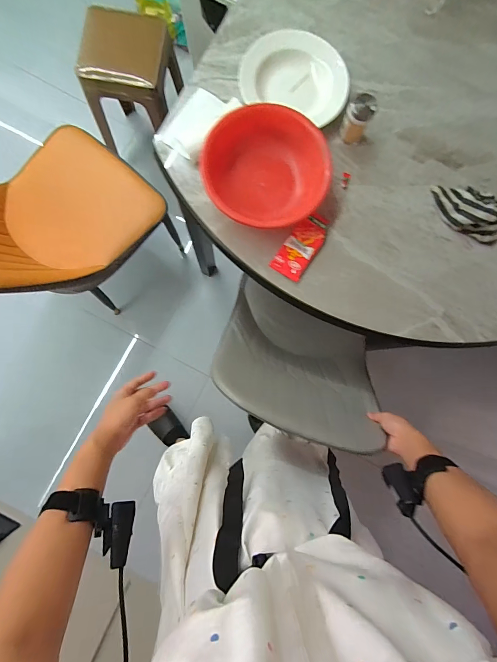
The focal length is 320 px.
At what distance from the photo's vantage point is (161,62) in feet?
3.116

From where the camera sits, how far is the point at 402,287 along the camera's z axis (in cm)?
63.0

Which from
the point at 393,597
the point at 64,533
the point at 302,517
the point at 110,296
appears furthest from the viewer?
the point at 110,296

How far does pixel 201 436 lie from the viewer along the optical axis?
0.779 m

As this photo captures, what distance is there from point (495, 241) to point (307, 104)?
0.463 m

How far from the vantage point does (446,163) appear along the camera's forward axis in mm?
649

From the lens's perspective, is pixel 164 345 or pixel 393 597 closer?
pixel 393 597

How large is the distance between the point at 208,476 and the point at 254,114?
706 millimetres

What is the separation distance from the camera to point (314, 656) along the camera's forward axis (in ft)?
0.635

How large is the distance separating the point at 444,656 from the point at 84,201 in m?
1.125

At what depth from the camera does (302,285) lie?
61.8 centimetres

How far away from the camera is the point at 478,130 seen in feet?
2.188

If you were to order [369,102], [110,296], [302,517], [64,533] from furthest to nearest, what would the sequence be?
[110,296], [369,102], [302,517], [64,533]

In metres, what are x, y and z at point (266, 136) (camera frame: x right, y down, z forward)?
(0.033, -0.355, 0.586)

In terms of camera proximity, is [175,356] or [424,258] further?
[175,356]

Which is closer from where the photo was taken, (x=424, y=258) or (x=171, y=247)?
(x=424, y=258)

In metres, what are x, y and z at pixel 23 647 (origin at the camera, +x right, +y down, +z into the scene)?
(-0.179, 0.252, 0.256)

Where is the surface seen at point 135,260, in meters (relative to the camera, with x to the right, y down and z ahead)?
(-0.448, -0.279, 1.280)

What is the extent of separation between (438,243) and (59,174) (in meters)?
1.016

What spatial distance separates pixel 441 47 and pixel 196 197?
61.5cm

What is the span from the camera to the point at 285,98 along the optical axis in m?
0.650

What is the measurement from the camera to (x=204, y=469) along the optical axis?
0.677 meters

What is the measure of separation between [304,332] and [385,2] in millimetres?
765
